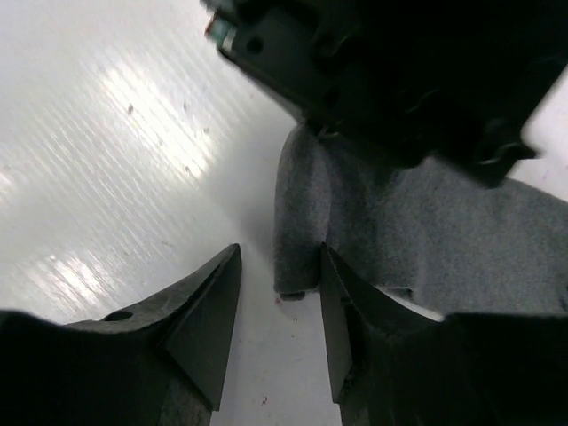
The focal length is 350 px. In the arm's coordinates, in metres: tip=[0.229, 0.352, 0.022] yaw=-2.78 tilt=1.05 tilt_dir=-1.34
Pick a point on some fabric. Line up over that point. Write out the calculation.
Fabric: pixel (445, 241)
Going straight down, the gripper lands at: (276, 254)
Gap right in the picture ~ 0.091 m
Gap up in the picture ~ 0.008 m
Picture right, in the arm's axes = (cos(yaw), sin(yaw)) = (cos(-2.78), sin(-2.78)) = (-0.935, -0.354)
Picture up, in the arm's axes = (-sin(yaw), cos(yaw)) = (0.354, -0.935)
Move = gap right * picture right + gap up * picture up = 0.091 * (-0.935, -0.354) + 0.008 * (0.354, -0.935) = (-0.082, -0.040) m
Target = tip + move = (0.229, 0.352) + (-0.082, -0.040) = (0.147, 0.312) m
Distance to move = sqrt((-0.082)**2 + (-0.040)**2) = 0.091 m
Already lined up (within 0.02 m)? 0.091 >= 0.02, so no
